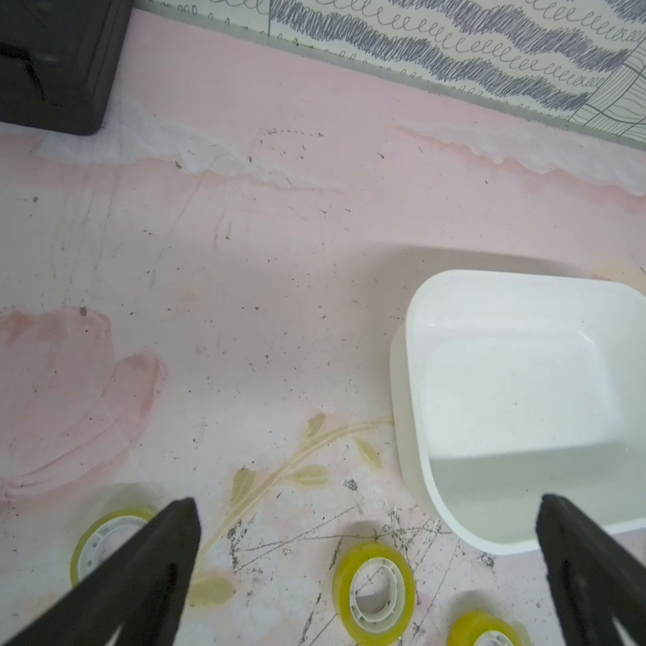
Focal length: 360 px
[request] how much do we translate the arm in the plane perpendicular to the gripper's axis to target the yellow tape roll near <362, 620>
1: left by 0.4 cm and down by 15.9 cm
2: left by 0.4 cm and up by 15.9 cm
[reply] 1: left by 0.4 cm and down by 15.9 cm
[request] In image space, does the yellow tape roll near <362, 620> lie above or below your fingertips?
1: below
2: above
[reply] 1: below
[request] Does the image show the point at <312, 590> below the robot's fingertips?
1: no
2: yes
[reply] 2: yes
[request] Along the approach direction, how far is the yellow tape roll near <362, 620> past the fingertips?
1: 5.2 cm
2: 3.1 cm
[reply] 1: 5.2 cm
